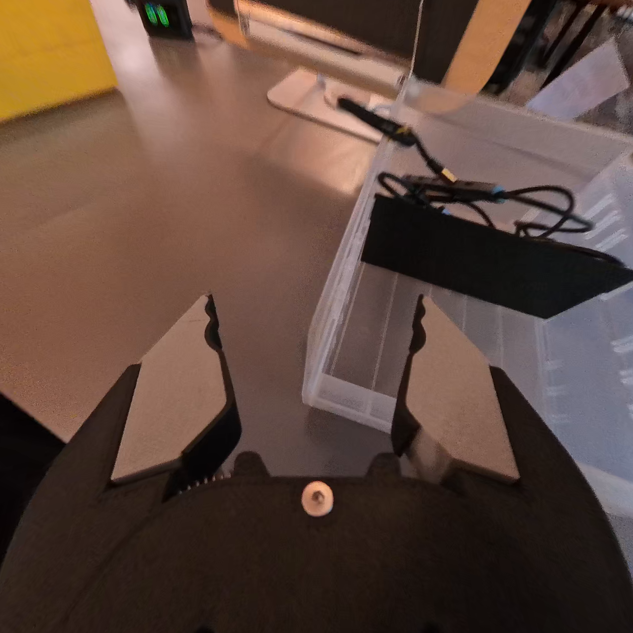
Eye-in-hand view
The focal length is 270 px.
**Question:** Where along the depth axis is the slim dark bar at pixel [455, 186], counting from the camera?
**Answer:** Depth: 0.228 m.

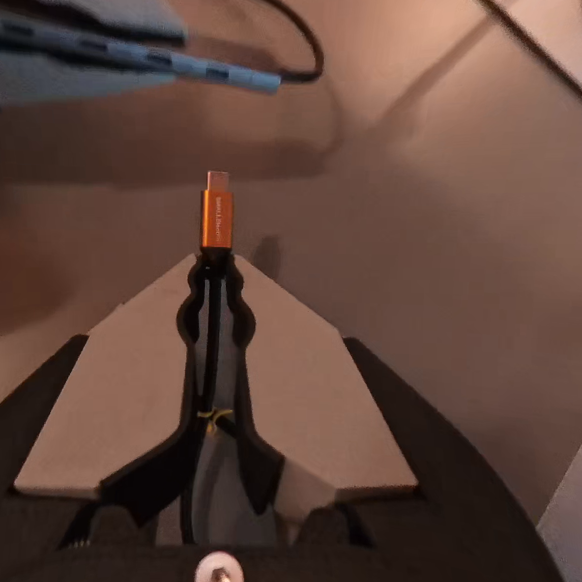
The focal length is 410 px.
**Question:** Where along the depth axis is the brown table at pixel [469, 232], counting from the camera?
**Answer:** Depth: 0.233 m.

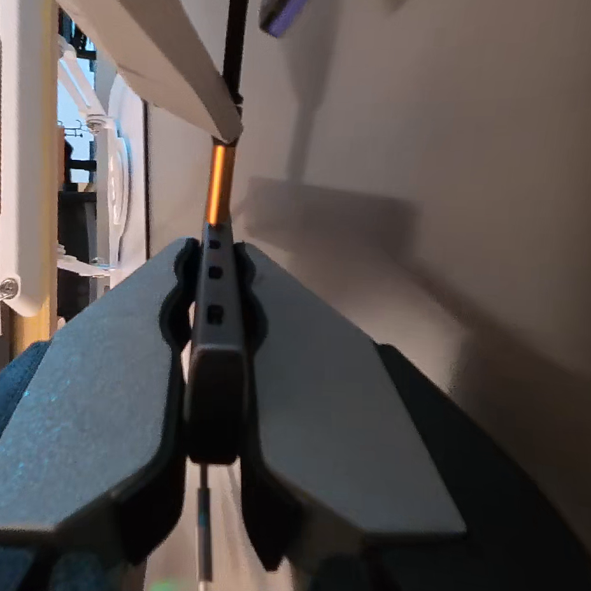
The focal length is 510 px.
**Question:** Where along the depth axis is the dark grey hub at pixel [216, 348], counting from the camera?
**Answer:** Depth: 0.072 m.

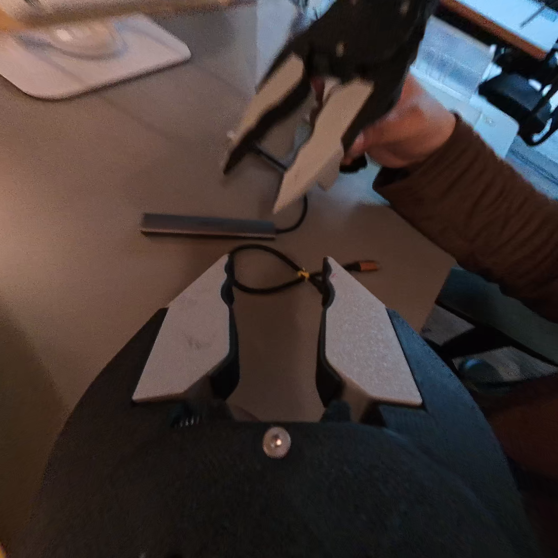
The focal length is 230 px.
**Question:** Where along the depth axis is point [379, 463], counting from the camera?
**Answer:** Depth: 0.047 m.

